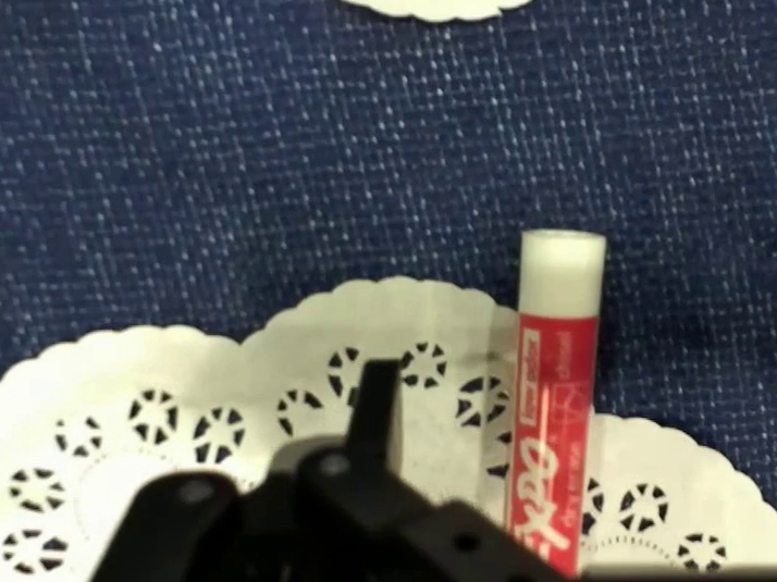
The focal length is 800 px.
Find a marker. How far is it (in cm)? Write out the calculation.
Position in the image: (557, 378)
Edge pixels: (516, 399), (592, 405)
Size in the image = sqrt((592 - 516)^2 + (405 - 399)^2) = 76 px
Real size ≈ 1.7 cm
Depth = focal length * real size / size in the image = 800 * 1.7 / 76 = 17.9 cm
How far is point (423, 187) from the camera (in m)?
0.181
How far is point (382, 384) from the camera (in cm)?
15.1
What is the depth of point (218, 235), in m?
0.182
